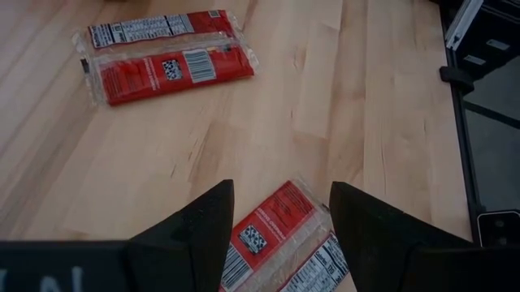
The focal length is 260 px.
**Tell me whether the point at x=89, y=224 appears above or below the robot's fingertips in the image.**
Below.

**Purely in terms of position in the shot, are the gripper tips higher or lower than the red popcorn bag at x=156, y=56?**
Lower.

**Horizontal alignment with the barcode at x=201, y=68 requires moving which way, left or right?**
Left.

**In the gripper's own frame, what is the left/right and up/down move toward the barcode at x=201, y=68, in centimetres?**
7.9 centimetres left, 3.9 centimetres up.

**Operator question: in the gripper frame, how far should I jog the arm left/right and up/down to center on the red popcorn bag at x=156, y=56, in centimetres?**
12.5 centimetres left, 5.3 centimetres up.

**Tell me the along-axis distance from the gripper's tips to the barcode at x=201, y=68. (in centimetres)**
21.0 centimetres.

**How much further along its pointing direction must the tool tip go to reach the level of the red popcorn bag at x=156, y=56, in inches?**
8.0 inches.

